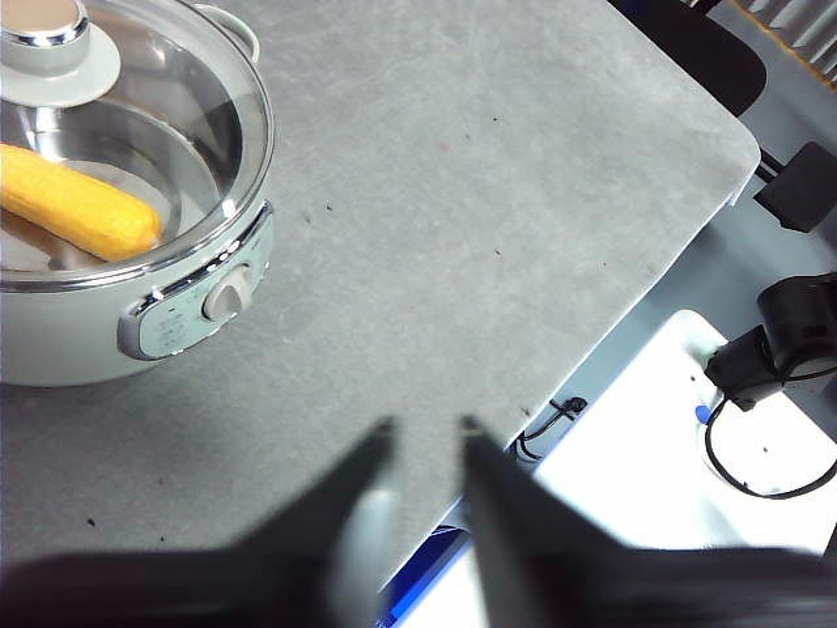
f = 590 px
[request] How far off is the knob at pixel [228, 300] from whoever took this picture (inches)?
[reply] ~13.9 inches
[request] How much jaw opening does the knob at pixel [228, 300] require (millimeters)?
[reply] ~35 millimeters
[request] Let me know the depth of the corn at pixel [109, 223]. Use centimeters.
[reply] ~34.8 centimeters
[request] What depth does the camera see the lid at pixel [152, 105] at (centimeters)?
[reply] ~42.1 centimeters
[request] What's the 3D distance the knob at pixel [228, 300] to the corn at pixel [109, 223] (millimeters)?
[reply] ~81 millimeters
